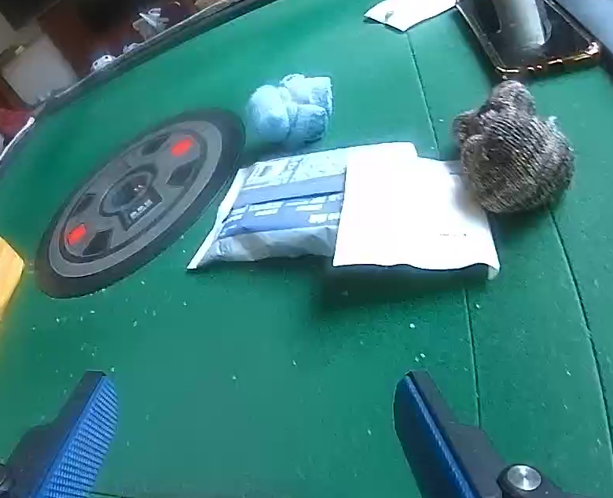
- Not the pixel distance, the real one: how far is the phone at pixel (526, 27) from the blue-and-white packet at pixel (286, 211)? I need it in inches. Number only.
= 9.3
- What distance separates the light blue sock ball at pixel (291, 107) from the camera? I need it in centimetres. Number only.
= 31.7
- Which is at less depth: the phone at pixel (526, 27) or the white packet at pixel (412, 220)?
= white packet
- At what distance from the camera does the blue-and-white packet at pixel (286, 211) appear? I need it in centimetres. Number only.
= 25.7
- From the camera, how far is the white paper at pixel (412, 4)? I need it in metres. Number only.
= 0.429
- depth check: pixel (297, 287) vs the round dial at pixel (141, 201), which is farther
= round dial at pixel (141, 201)
